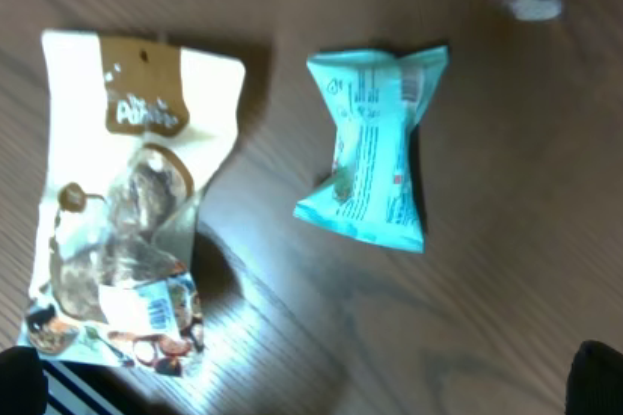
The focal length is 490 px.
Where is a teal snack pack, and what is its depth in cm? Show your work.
Position in the image: (377, 88)
Opposite edges: (354, 239), (379, 52)
Size in pixels = sqrt((379 - 354)**2 + (239 - 52)**2) = 189 px
Physical size ~ 11.9 cm
Distance from the camera = focal length * physical size / size in pixels = 490 * 11.9 / 189 = 30.9 cm
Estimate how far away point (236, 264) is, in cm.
35.3
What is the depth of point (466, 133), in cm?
32.5
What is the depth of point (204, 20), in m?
0.333
